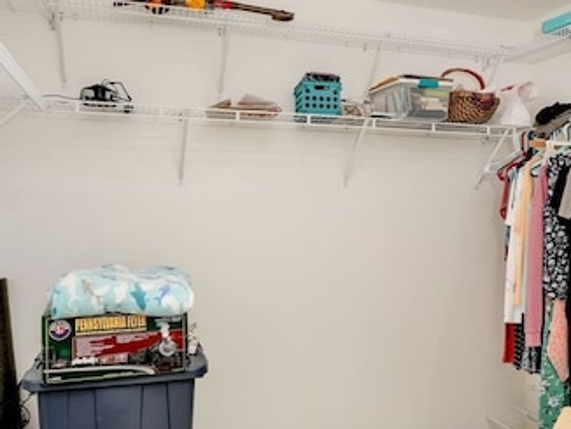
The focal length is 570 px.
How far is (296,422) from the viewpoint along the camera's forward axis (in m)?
2.89

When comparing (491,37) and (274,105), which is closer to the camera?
(274,105)

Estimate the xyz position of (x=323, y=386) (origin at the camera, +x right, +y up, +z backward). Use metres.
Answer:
(0.20, -0.87, -2.93)

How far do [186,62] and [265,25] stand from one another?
40 cm

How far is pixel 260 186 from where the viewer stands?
279cm

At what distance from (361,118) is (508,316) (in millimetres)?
1099

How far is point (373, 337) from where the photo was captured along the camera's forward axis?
9.79 feet

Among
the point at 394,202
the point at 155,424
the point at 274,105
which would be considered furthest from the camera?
the point at 394,202

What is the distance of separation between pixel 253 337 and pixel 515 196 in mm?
1401

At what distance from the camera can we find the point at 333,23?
285 centimetres

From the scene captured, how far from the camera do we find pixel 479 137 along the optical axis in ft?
10.0

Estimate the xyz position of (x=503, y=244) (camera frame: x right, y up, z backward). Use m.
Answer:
(1.22, -0.17, -3.10)

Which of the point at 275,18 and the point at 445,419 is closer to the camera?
the point at 275,18

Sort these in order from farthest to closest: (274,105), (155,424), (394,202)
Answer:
(394,202) > (274,105) > (155,424)

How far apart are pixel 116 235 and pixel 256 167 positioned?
71 cm

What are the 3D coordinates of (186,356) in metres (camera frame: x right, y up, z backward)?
(-0.33, -0.49, -2.01)

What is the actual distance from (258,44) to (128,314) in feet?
4.76

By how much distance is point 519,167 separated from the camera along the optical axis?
2.58 m

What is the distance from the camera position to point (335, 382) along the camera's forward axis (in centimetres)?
294

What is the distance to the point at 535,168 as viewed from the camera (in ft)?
8.00

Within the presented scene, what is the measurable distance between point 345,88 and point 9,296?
1.81 metres

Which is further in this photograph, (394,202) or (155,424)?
(394,202)

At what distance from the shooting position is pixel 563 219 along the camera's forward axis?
2.19 m
